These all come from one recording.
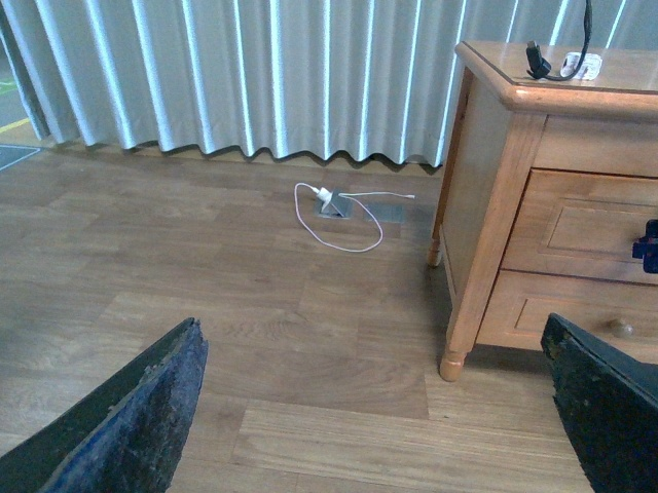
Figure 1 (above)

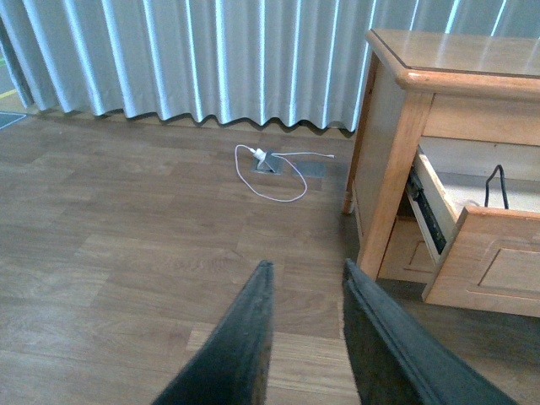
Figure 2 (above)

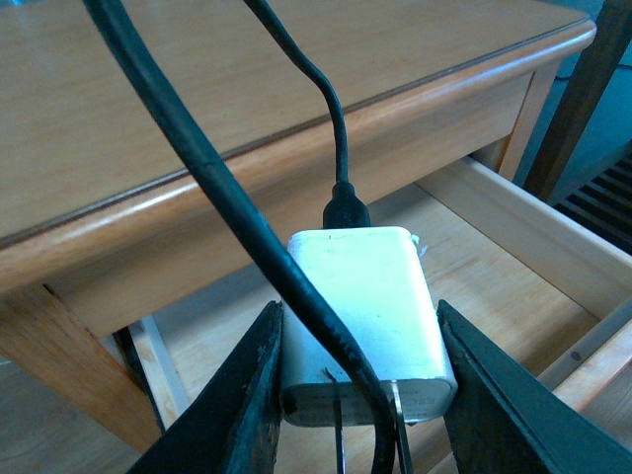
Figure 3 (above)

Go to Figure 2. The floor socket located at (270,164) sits 128.3 cm from the camera.
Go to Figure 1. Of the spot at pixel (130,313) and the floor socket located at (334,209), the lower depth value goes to the spot at pixel (130,313).
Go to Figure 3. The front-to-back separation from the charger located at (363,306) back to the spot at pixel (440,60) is 18.2 cm.
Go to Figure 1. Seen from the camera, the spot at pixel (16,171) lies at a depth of 138.8 cm.
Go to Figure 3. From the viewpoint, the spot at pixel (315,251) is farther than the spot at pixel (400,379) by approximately 2.6 cm.
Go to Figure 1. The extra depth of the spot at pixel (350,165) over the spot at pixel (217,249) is 50.5 cm.
